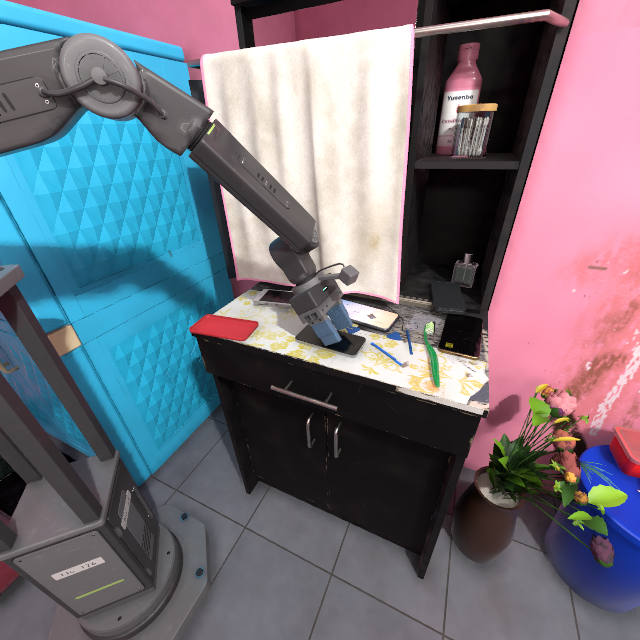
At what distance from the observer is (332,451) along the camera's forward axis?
0.80 metres

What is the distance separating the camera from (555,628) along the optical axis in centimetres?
76.0

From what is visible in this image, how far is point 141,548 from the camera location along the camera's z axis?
28.11 inches

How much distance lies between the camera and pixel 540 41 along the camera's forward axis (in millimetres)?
643

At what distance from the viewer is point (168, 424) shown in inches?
46.27

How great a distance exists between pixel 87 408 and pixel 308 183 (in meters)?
0.65

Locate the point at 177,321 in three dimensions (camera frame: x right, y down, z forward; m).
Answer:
(-0.522, 0.005, 1.119)

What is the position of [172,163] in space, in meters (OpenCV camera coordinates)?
(-0.472, -0.501, 0.977)

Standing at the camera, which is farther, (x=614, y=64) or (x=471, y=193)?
(x=471, y=193)

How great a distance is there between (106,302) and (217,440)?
0.70m

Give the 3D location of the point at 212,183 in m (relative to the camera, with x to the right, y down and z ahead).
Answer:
(-0.275, -0.350, 0.782)

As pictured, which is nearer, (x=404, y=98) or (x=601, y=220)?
(x=404, y=98)

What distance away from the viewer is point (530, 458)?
2.303 feet

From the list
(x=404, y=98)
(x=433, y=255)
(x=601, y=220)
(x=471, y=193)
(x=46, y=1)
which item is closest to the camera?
(x=404, y=98)

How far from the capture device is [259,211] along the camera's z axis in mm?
470

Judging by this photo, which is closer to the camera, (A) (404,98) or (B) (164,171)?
(A) (404,98)

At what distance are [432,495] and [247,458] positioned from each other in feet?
1.90

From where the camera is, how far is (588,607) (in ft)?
2.59

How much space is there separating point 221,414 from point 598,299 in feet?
4.48

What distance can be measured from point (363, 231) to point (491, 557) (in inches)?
37.15

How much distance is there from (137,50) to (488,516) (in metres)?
1.52

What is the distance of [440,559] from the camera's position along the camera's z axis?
889 millimetres

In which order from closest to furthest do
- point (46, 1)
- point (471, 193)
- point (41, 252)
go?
1. point (41, 252)
2. point (471, 193)
3. point (46, 1)
